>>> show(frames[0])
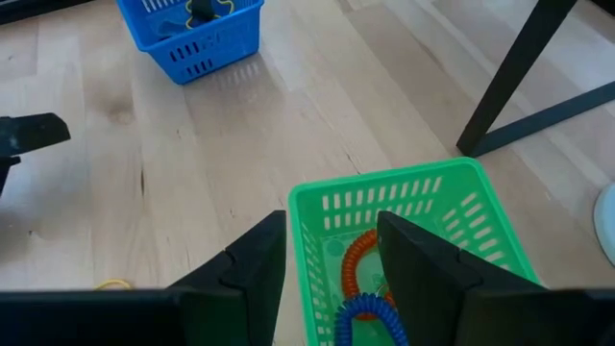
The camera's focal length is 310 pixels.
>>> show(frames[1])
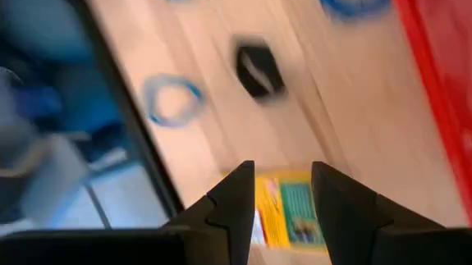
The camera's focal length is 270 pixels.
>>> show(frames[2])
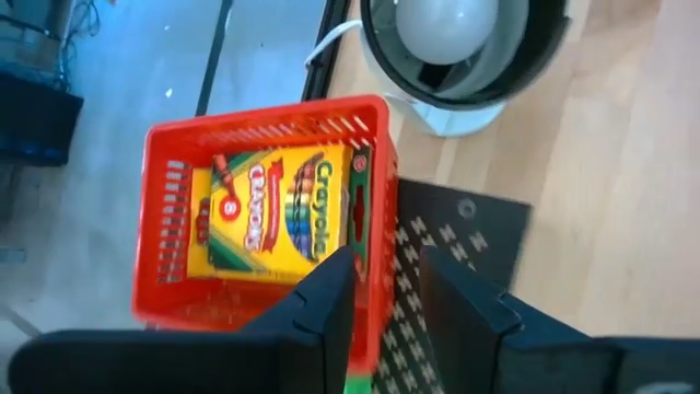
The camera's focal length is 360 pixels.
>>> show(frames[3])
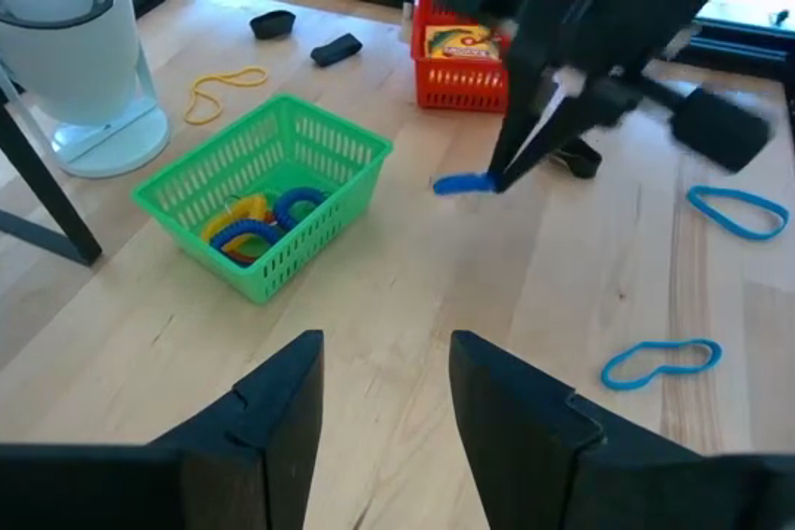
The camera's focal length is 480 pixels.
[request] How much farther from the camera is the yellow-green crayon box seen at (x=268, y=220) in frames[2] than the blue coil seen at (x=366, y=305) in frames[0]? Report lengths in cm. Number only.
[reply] 3.1
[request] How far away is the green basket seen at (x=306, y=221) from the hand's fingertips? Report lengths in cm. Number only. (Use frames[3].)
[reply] 19.5
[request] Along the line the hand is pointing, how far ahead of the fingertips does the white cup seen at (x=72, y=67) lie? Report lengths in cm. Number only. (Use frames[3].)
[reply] 25.8
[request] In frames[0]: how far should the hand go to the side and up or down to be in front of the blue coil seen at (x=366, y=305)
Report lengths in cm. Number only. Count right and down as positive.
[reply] (2.3, 7.6)
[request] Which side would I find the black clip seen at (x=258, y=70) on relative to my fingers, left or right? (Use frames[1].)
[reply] left
